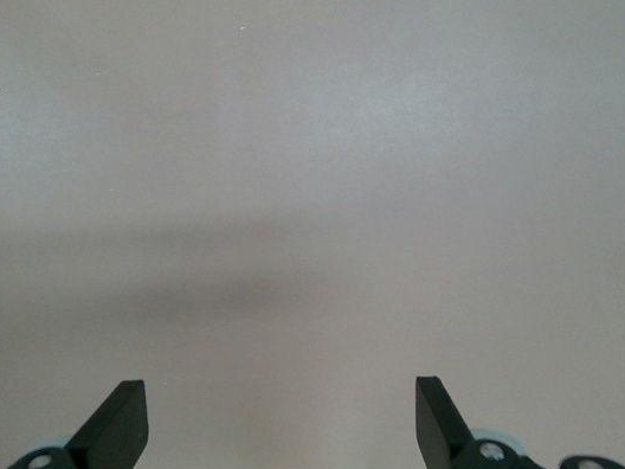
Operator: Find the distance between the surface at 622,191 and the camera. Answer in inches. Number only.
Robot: 24.6
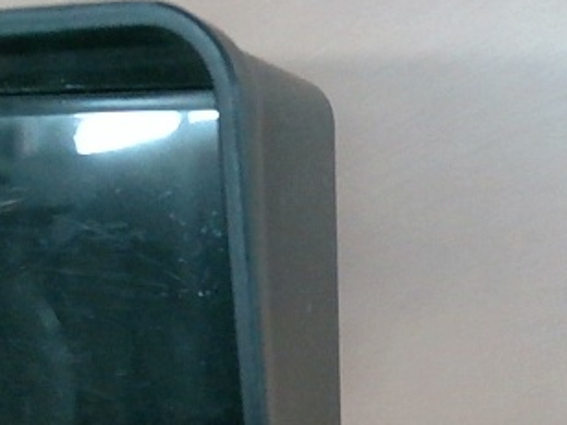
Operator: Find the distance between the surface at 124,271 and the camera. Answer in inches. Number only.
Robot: 9.5
